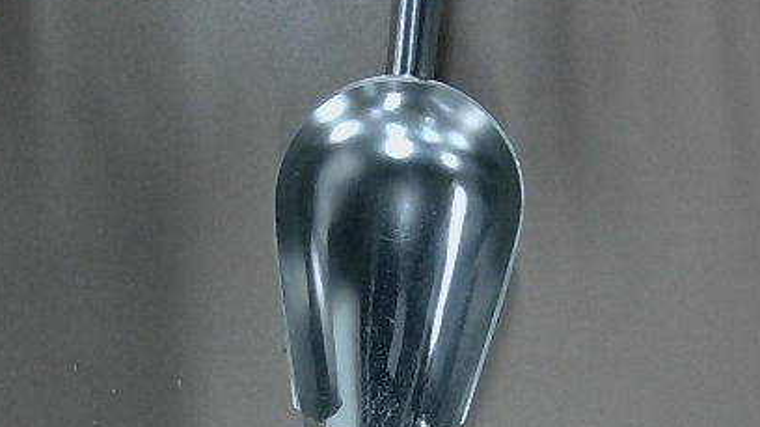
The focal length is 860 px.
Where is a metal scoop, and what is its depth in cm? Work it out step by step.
Pixel: (397, 187)
Edge pixels: (291, 145), (509, 145)
Size in the image = 509 - 291 = 218 px
True size ≈ 8.3 cm
Distance from the camera = focal length × true size / size in the image = 860 × 8.3 / 218 = 32.7 cm
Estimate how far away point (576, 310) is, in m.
0.376
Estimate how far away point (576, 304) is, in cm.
37.6
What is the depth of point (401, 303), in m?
0.342
